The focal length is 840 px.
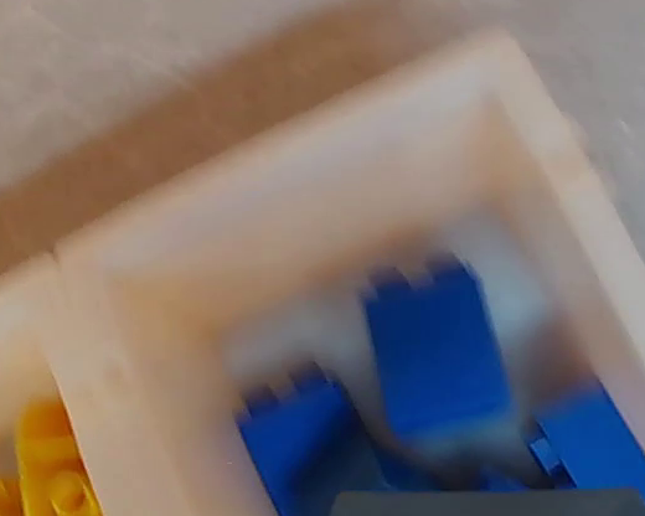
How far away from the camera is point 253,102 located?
0.28 meters

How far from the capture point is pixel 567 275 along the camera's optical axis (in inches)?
7.77

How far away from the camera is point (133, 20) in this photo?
0.30 m

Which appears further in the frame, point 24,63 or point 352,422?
point 24,63

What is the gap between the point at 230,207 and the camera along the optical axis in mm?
188

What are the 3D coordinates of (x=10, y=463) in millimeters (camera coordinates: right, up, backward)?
(-108, -69, -260)

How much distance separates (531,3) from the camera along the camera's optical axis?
0.882 ft

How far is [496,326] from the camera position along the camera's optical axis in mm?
242

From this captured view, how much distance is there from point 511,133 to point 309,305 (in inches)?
3.78

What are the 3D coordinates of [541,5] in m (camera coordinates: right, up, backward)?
(0.073, 0.086, -0.268)

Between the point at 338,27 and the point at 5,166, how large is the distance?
0.14 meters

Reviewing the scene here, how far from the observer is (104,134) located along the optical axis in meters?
0.29

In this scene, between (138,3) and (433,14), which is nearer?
(433,14)

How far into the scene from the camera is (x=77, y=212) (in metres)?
0.29

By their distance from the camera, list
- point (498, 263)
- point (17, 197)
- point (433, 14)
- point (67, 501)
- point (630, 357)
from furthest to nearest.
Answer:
point (17, 197), point (433, 14), point (498, 263), point (67, 501), point (630, 357)

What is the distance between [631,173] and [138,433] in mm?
166

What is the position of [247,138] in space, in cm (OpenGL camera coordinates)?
(-2.6, 4.0, -28.0)

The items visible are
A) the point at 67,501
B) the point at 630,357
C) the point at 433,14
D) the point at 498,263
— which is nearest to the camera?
the point at 630,357

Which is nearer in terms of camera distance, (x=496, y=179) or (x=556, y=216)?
(x=556, y=216)

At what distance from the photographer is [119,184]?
28.7cm

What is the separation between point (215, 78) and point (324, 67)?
40 mm

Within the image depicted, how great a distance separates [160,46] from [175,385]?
0.14 meters

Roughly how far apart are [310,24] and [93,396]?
0.523 feet
